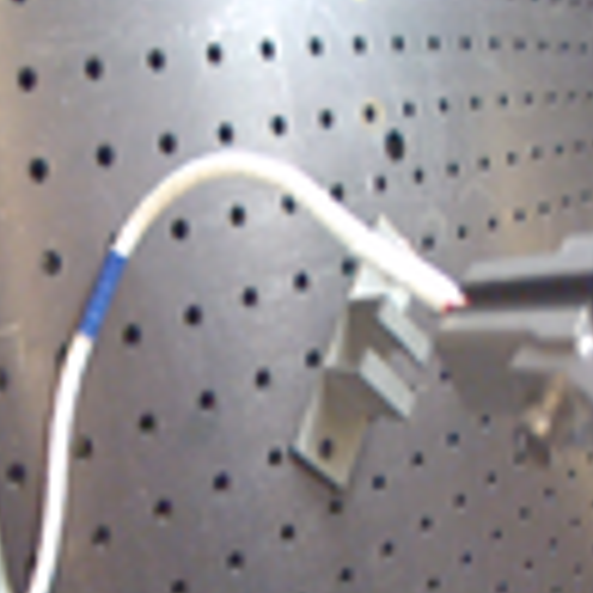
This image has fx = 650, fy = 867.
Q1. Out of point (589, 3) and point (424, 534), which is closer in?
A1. point (424, 534)

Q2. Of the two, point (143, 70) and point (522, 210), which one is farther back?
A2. point (522, 210)

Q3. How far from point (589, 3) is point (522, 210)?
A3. approximately 15.6 cm

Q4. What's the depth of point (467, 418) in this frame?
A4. approximately 31.6 cm

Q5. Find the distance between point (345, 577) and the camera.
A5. approximately 28.7 cm

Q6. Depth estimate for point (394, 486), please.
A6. approximately 28.9 cm

